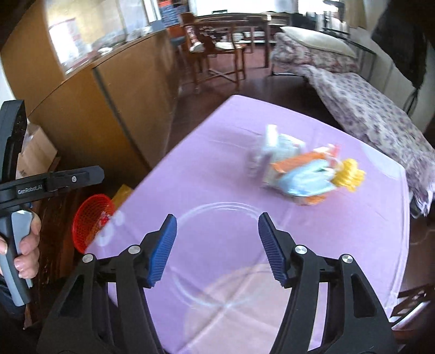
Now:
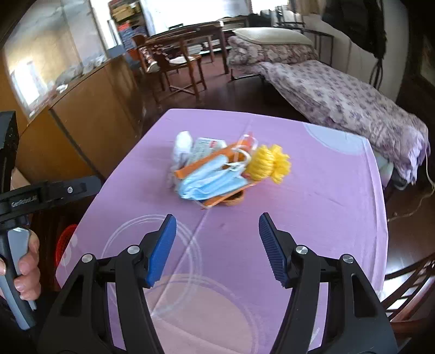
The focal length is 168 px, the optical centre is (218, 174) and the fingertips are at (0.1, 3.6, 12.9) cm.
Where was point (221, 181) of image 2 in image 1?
[317, 182]
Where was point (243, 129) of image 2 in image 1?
[312, 133]
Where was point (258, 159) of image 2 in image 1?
[346, 170]
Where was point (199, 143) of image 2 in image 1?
[282, 139]
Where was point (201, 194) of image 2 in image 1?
[303, 191]
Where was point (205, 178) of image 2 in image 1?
[307, 177]
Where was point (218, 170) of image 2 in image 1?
[317, 172]
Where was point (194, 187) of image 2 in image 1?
[298, 184]
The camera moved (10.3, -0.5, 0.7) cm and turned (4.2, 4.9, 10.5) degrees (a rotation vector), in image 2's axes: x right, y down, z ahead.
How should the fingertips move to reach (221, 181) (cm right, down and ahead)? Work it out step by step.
Same point in image 1: (317, 182)
Lens distortion: too large to triangulate
Depth by eye ≈ 17.5 cm
Right of the camera = (x − centre x) × depth / focal length = (221 − 218) × 17.5 / 168 = 0.3 cm
Down from the camera = (y − centre y) × depth / focal length = (181 − 174) × 17.5 / 168 = 0.7 cm
Offset = (right, down, depth) − fingertips = (0.3, 0.7, 17.5) − (0.1, 3.6, 12.9) = (0.2, -2.9, 4.6) cm
Between the fingers? no
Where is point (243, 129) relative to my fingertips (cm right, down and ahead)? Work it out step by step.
Same point in image 1: (312, 133)
Lens distortion: too large to triangulate
Depth by eye ≈ 30.4 cm
Right of the camera ≈ 4.7 cm
Down from the camera ≈ -8.5 cm
Offset = (right, down, depth) − fingertips = (4.7, -8.5, 30.4) − (0.1, 3.6, 12.9) = (4.6, -12.1, 17.5) cm
Between the fingers? no
